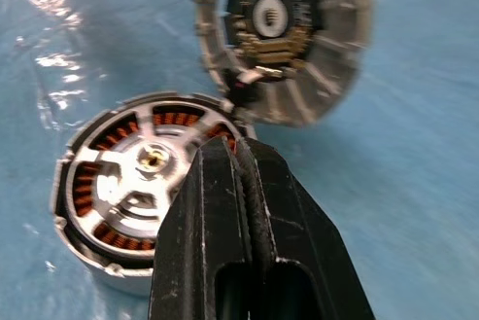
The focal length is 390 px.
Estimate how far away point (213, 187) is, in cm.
7.3
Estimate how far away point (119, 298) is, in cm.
16.2
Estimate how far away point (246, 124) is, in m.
0.181
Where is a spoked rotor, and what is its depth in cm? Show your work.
Pixel: (136, 167)
Endpoints: (81, 259), (186, 95)
Size in the image = √((186 - 81)² + (259 - 95)²) = 195 px
Actual size ≈ 9.2 cm
Distance from the camera = focal length · actual size / size in the image = 390 · 9.2 / 195 = 18.4 cm
